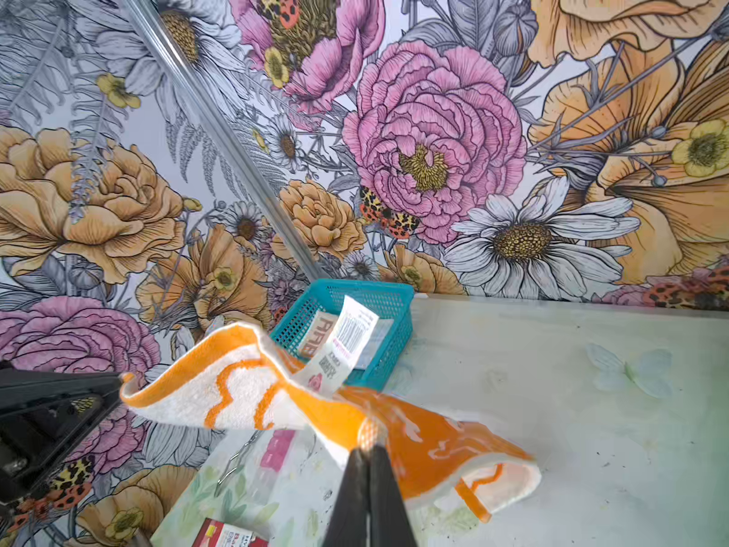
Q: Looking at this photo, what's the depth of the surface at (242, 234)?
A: Depth: 84.5 cm.
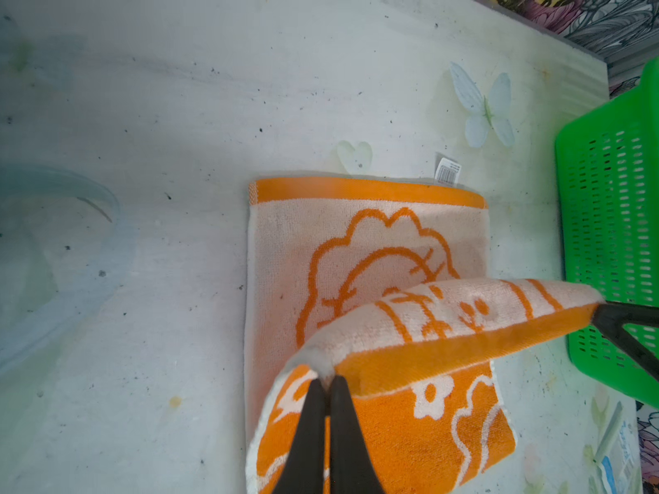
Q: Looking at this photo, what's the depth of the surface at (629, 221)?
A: Depth: 29.2 cm.
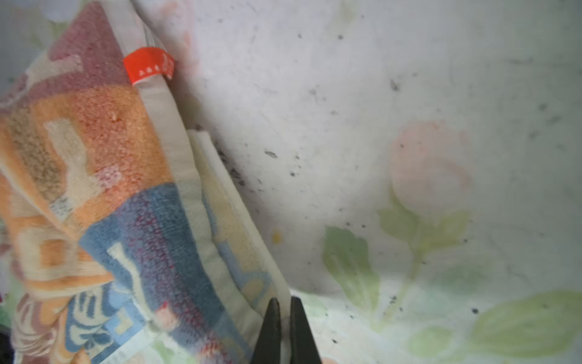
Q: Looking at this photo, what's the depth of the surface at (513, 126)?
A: Depth: 8.5 cm.
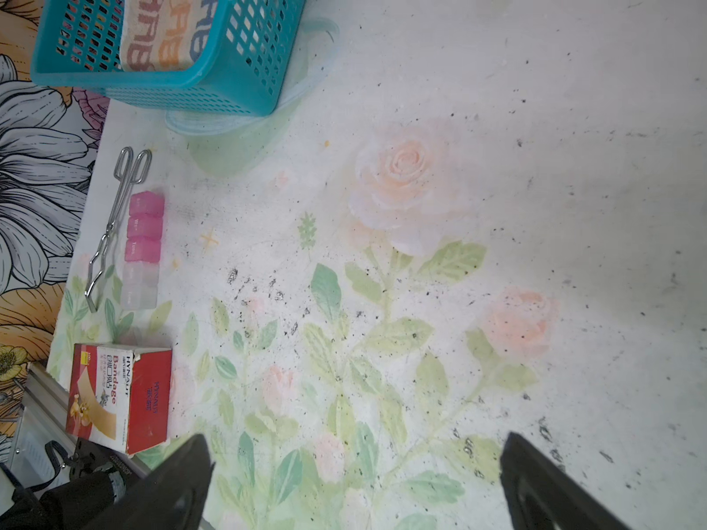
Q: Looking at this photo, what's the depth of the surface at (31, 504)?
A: Depth: 26.3 cm.
